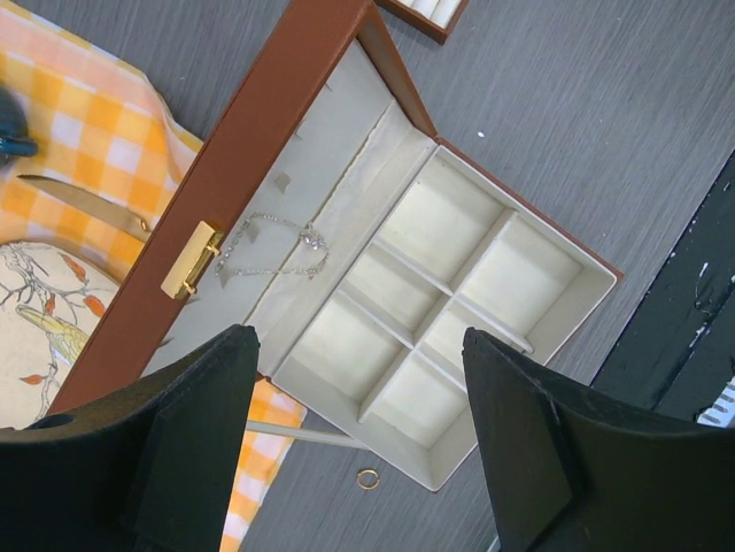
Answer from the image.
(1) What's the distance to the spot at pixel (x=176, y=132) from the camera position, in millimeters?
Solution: approx. 336 millimetres
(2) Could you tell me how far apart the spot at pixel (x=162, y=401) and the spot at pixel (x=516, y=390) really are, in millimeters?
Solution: approx. 72 millimetres
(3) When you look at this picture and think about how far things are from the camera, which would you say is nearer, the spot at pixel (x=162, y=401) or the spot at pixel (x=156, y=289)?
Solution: the spot at pixel (x=162, y=401)
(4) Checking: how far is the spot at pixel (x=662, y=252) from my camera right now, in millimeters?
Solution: approx. 381 millimetres
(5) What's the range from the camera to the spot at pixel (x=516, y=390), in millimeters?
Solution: approx. 97 millimetres
